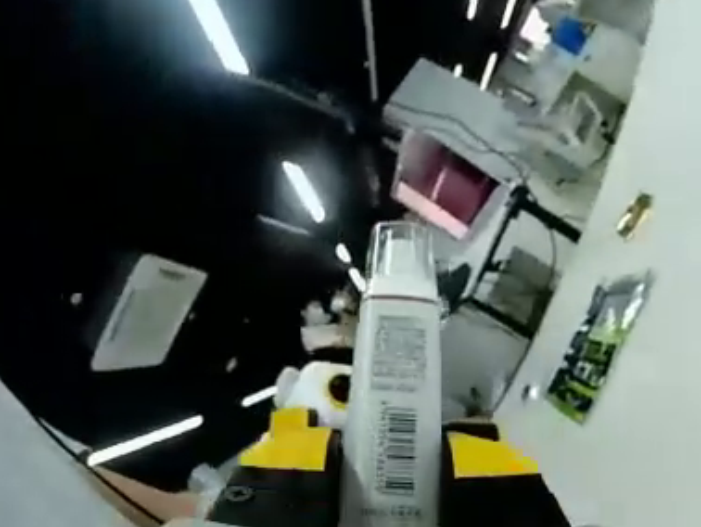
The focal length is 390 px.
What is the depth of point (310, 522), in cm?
6.1
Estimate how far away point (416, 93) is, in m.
4.527
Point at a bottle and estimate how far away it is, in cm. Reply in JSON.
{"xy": [394, 392], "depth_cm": 10.6}
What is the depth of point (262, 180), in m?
3.269
